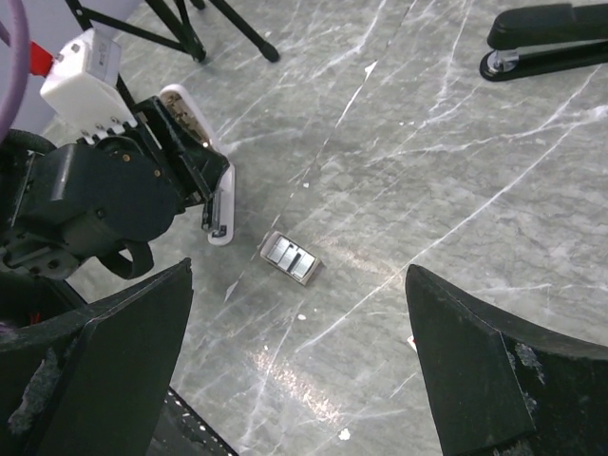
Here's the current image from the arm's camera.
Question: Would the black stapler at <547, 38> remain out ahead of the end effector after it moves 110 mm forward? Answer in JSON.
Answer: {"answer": true}

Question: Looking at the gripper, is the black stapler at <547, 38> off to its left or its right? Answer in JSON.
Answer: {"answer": "right"}

